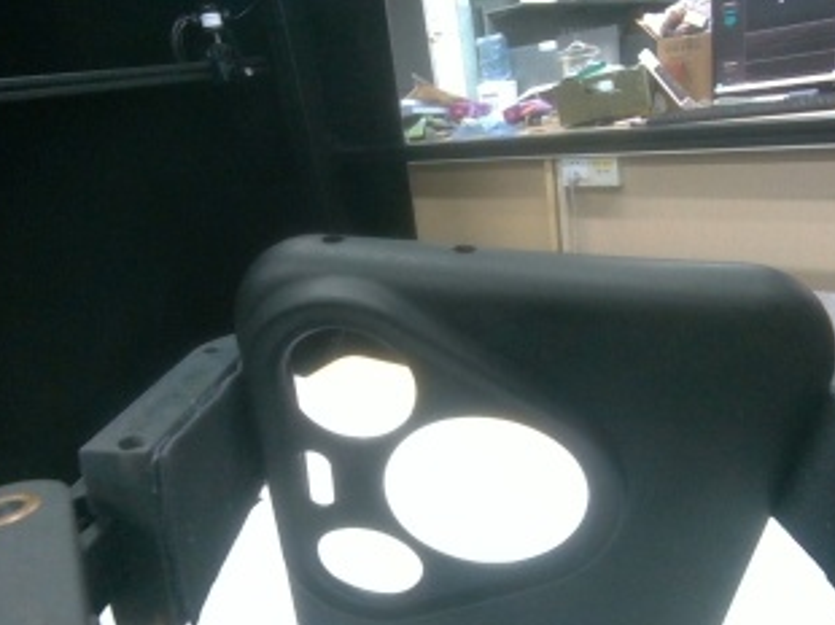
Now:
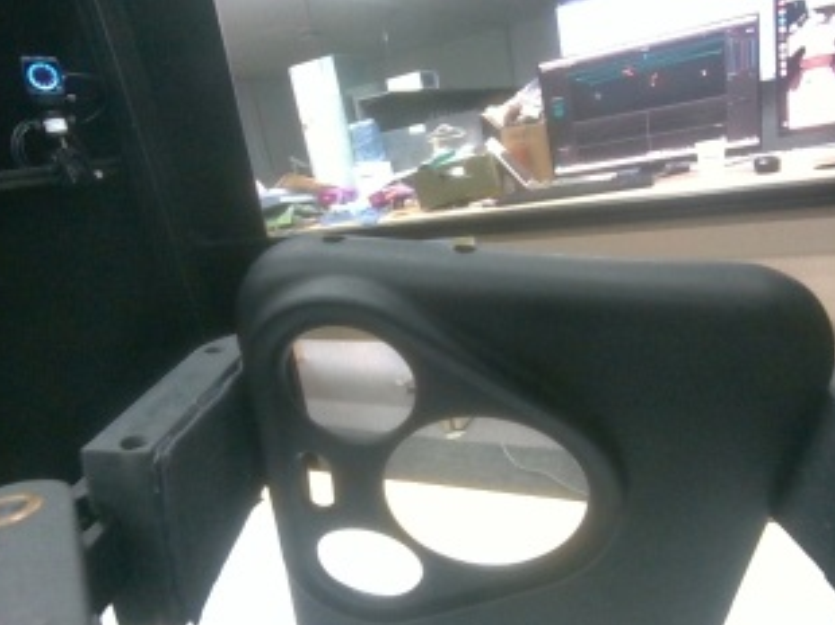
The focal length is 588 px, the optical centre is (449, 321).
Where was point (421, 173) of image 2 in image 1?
[564, 86]
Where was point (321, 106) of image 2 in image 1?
[449, 18]
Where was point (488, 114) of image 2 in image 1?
[645, 22]
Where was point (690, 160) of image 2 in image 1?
out of view
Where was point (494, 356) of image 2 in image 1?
moved
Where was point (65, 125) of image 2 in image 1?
[220, 20]
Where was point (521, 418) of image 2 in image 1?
on the gripper
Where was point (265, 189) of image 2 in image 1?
[400, 98]
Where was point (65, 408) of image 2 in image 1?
[211, 299]
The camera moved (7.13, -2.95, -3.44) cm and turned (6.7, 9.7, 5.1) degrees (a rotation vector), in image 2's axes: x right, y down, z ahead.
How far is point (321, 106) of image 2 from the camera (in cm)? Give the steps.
Same point in image 1: (449, 18)
Lens distortion: small
Corrected for the turn = (449, 18) rotated by (-6.7, -9.7, -5.1) degrees = (328, 101)
Parallax in x = 328 - 321 = 7 px, too small to triangulate
Depth by eye ≈ 359.2 cm
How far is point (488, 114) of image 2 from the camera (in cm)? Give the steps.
Same point in image 1: (645, 22)
Lens distortion: small
Corrected for the turn = (645, 22) rotated by (-6.7, -9.7, -5.1) degrees = (511, 102)
Parallax in x = 511 - 488 = 23 px
Pixels from centre = 511 - 449 = 62 px
Depth = (focal length * move right - pixels from centre * move ahead) / parallax = (588 * 7.13 - 62 * (-3.44)) / 23 = (4192.44 - (-213.28)) / 23 = 4405.72 / 23 = 191.6 cm
